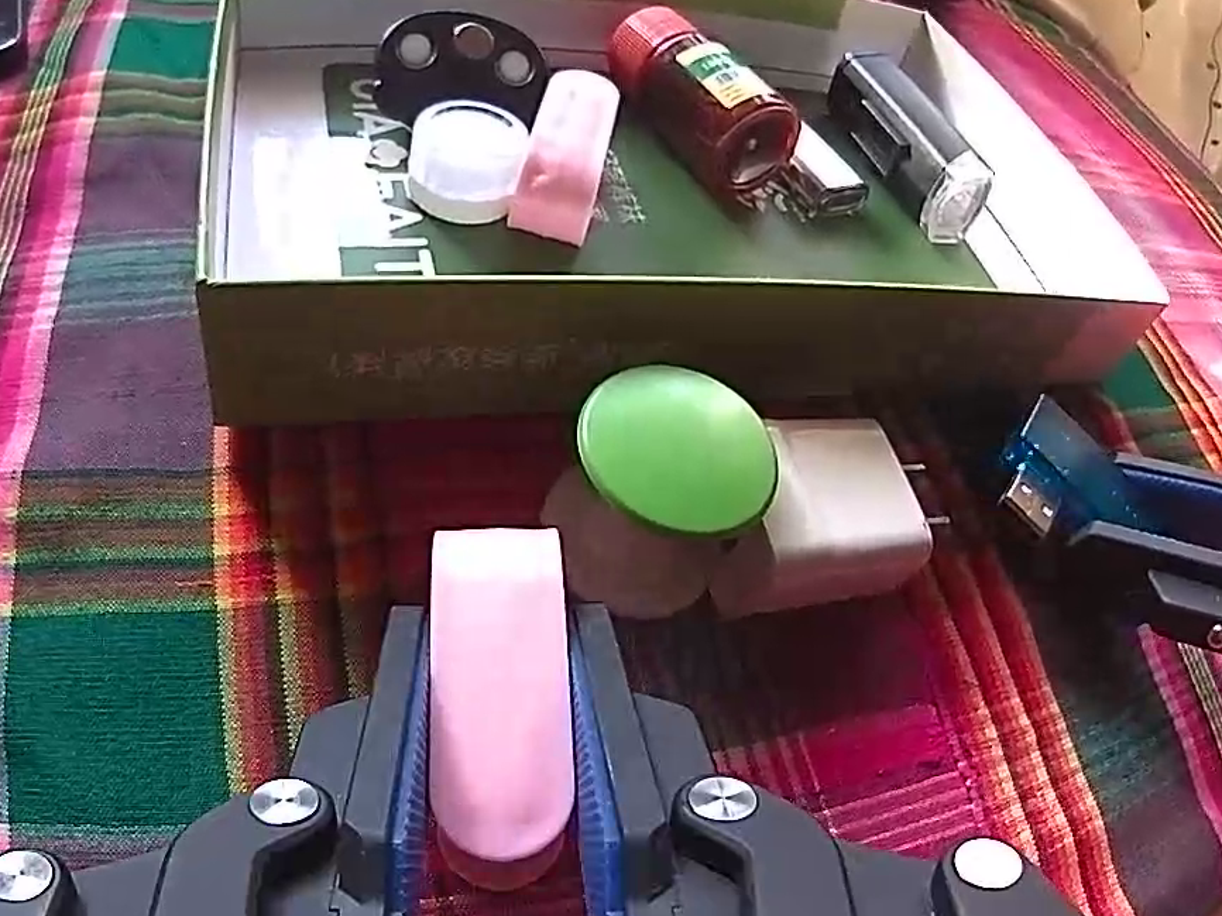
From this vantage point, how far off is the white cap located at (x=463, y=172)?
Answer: The white cap located at (x=463, y=172) is at a depth of 7.5 in.
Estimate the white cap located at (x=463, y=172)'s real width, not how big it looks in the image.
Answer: To grasp the white cap located at (x=463, y=172), the gripper must open about 1.0 in.
